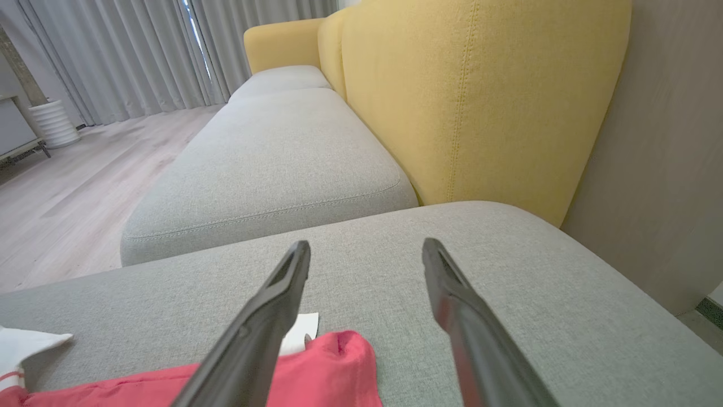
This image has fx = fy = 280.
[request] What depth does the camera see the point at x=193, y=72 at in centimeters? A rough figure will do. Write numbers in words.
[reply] Two hundred ninety-three centimetres
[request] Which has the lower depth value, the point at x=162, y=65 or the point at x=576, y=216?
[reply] The point at x=576, y=216
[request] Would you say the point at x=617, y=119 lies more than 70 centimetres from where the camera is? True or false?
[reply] False
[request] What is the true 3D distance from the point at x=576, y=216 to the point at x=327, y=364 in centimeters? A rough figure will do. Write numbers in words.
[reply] Sixty-two centimetres
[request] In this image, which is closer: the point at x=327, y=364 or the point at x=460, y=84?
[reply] The point at x=327, y=364
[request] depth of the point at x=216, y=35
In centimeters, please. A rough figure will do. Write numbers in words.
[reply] Two hundred seventy-nine centimetres
